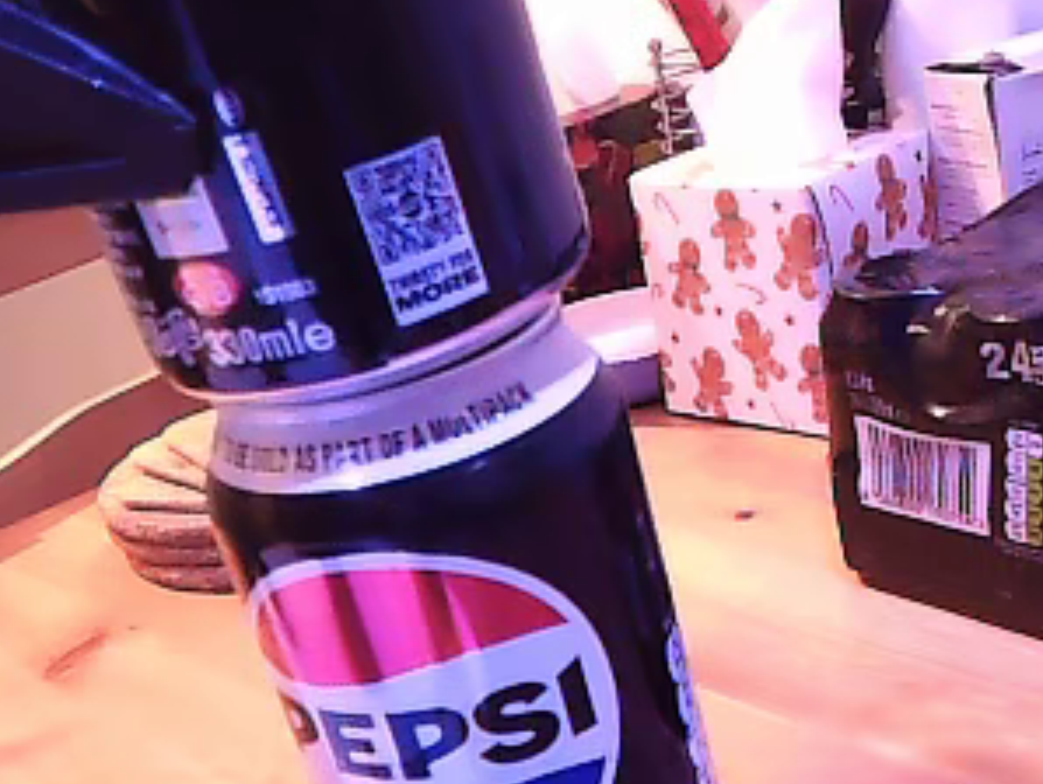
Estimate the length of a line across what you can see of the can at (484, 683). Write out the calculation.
Actual size ≈ 6.1 cm
Endpoints: (300, 745), (675, 620)
Apparent size = √((675 - 300)² + (745 - 620)²) = 395 px
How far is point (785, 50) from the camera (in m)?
0.73
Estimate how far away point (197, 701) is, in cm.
64.7
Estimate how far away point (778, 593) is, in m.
0.63
